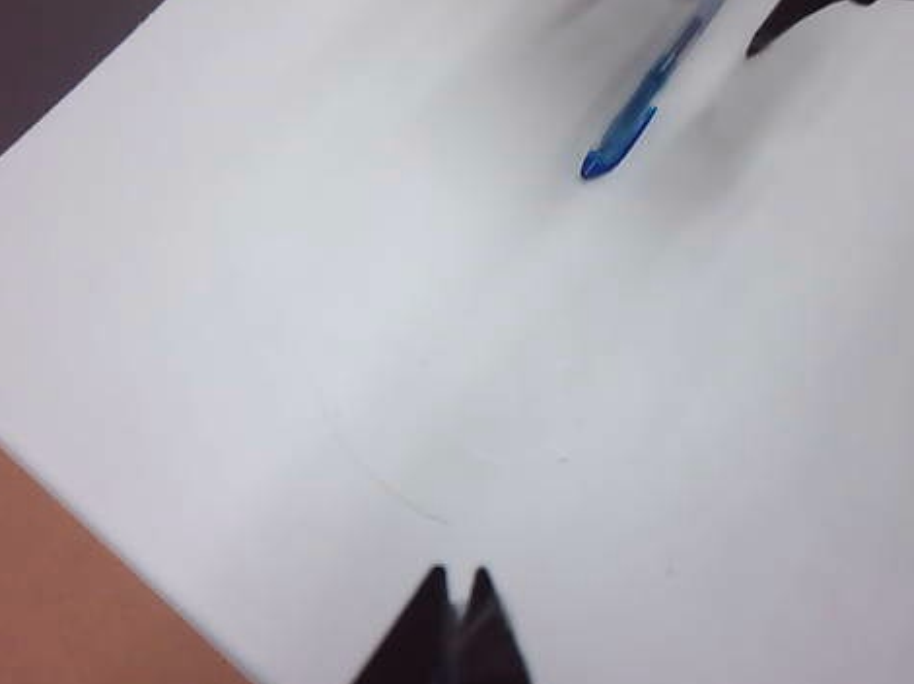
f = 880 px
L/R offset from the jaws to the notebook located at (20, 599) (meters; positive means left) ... 0.177
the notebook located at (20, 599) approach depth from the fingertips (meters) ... 0.148
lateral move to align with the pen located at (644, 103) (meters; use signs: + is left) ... -0.055
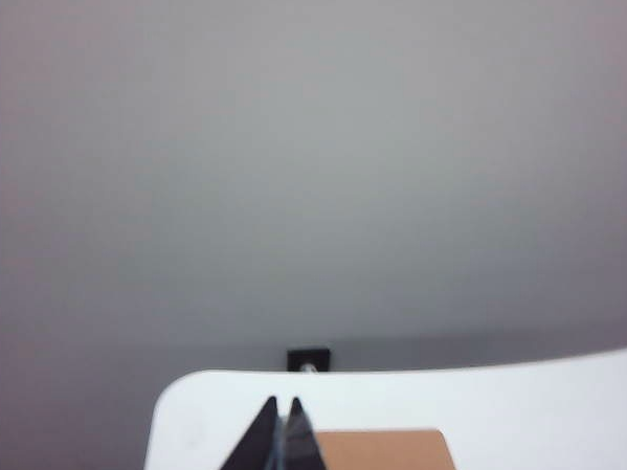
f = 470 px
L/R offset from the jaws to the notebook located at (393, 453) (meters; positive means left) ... -0.066
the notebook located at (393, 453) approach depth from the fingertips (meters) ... 0.213
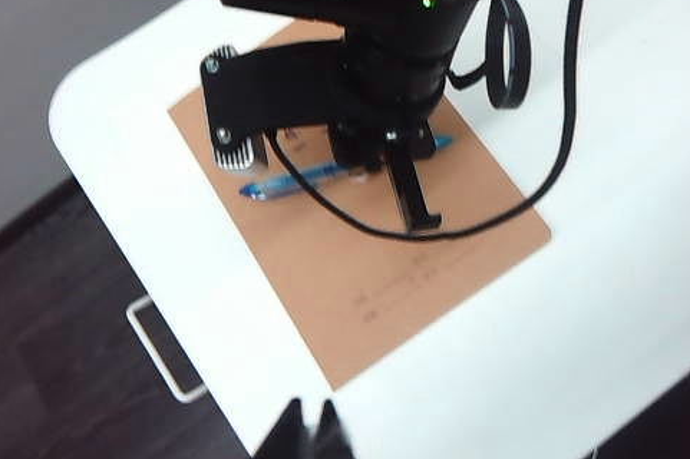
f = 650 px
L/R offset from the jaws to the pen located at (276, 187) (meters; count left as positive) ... 0.064
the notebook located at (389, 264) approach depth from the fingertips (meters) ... 0.295
